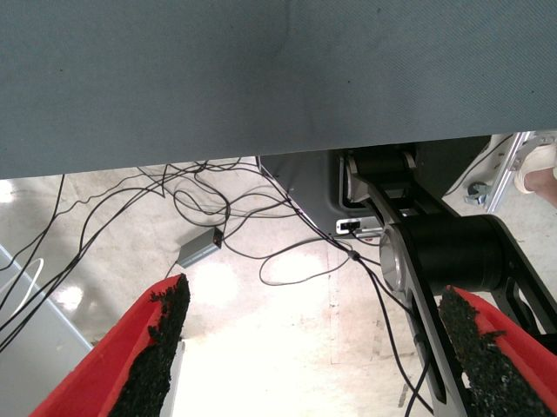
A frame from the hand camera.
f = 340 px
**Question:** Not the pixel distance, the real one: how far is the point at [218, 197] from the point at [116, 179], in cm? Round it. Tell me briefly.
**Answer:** The real-world distance between the point at [218, 197] and the point at [116, 179] is approximately 38cm.

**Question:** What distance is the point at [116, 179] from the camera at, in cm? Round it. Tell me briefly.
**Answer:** The z-distance from the camera to the point at [116, 179] is 123cm.

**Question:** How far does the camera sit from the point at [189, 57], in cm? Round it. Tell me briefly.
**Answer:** Measured from the camera, the point at [189, 57] is 18cm away.

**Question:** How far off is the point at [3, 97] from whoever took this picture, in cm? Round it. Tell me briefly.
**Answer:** The point at [3, 97] sits 19cm from the camera.

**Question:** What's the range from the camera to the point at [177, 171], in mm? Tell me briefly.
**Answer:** The distance from the camera to the point at [177, 171] is 1234mm.

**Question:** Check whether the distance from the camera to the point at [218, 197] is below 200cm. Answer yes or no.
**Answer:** Yes.

